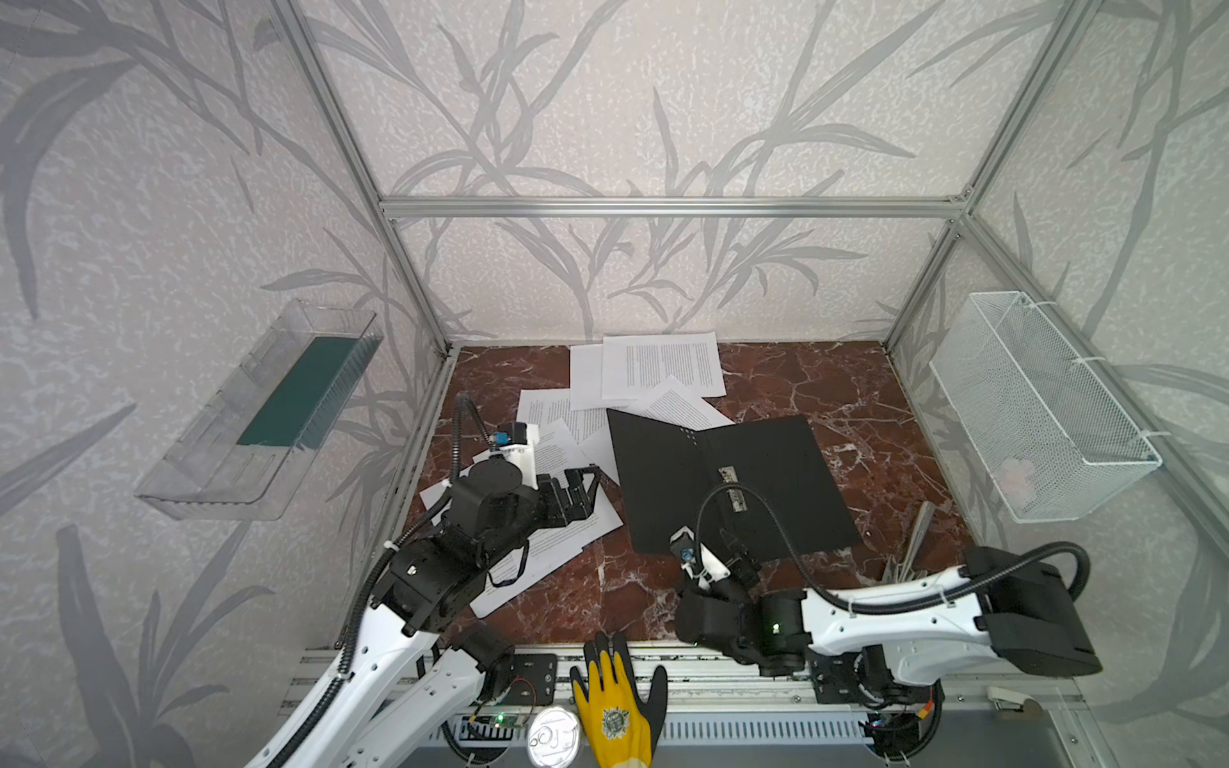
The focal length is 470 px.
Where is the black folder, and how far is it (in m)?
(765, 481), 0.996 m
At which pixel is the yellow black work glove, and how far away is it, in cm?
(607, 674), 73.8 cm
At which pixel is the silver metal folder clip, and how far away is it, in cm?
(727, 472), 99.5 cm
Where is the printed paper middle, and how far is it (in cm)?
(537, 408), 110.5 cm
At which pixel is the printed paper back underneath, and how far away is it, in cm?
(586, 363), 118.9 cm
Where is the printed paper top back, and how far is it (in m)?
(634, 365), 1.191 m
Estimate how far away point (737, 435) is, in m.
1.063
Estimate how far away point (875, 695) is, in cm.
72.5
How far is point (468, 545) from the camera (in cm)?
49.6
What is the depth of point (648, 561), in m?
0.874
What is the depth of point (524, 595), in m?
0.842
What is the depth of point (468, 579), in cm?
48.0
